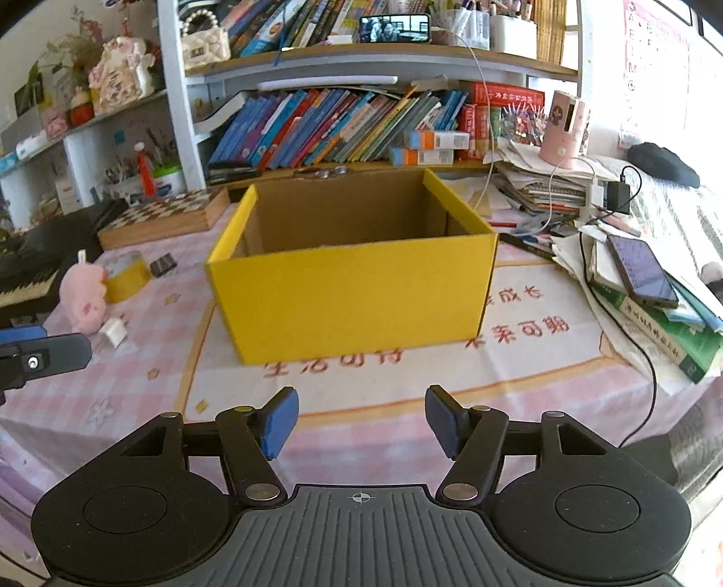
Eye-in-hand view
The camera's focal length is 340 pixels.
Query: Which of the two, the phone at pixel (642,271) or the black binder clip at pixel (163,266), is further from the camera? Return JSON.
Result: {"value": "black binder clip"}
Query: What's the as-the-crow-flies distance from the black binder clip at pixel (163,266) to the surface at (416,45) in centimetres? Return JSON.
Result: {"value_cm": 64.0}
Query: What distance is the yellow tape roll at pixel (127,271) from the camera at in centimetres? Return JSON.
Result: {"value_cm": 41.4}
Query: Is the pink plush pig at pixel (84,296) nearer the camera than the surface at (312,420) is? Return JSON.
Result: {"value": false}
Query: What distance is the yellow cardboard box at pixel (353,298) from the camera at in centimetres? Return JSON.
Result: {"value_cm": 28.0}
